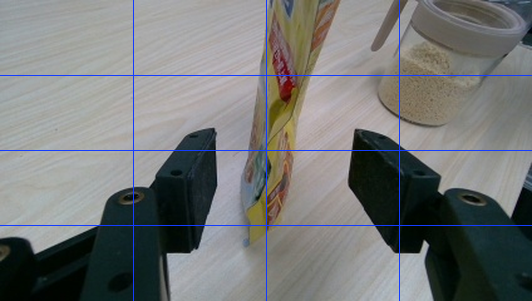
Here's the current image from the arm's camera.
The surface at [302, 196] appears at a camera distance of 20 cm.
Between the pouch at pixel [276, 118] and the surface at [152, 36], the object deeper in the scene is the surface at [152, 36].
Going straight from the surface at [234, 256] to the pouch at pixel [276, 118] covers 11 cm.
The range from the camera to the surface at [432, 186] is 8 cm.
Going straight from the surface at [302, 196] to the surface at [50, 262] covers 15 cm.
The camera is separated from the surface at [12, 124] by 21 cm.
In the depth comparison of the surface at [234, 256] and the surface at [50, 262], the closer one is the surface at [50, 262].
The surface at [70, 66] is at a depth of 27 cm.
